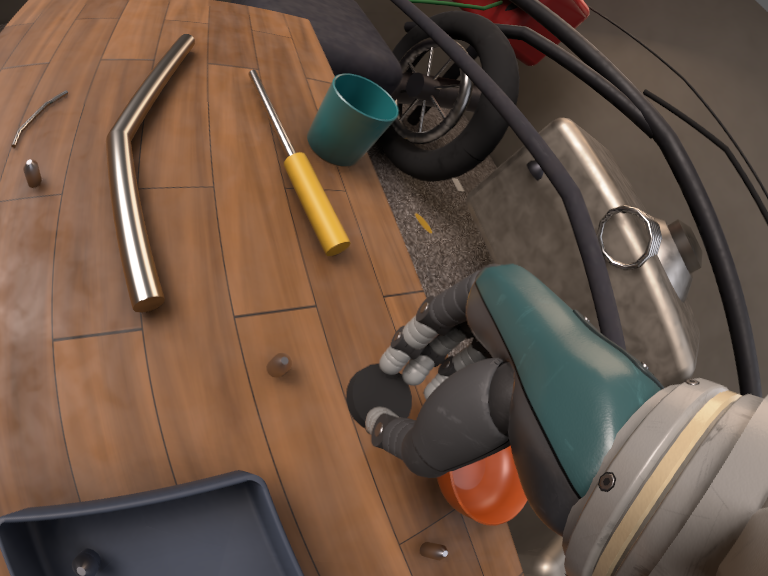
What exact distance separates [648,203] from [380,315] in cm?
212.5

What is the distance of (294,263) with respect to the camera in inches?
13.15

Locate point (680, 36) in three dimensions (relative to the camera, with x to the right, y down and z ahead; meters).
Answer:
(1.820, -1.544, 1.199)

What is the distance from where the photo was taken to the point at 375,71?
1139mm

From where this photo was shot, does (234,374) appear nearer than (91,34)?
Yes

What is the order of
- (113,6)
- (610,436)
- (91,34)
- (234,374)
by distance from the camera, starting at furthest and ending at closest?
(113,6) > (91,34) > (234,374) > (610,436)

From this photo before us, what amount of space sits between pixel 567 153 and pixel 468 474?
1079 mm

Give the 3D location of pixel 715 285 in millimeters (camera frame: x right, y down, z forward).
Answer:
(1878, -14, 1365)

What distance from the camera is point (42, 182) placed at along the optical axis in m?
0.21

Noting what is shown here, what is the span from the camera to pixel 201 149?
0.33 meters

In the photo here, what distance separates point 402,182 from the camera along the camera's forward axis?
176.1cm

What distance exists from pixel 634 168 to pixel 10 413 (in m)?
2.53

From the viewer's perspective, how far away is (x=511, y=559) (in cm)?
30.8

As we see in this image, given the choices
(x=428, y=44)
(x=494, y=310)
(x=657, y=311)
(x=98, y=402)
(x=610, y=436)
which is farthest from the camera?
(x=428, y=44)

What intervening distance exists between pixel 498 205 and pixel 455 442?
50.81 inches

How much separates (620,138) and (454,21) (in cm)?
130.7

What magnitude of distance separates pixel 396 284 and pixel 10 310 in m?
0.39

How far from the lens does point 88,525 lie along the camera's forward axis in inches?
5.15

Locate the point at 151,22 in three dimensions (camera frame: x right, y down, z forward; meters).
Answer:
(-0.371, -0.424, 0.359)

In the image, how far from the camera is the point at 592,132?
73.64 inches

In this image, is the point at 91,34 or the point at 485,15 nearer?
the point at 91,34

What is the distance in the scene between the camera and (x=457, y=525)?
29.8 centimetres

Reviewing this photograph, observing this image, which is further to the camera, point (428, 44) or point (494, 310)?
point (428, 44)
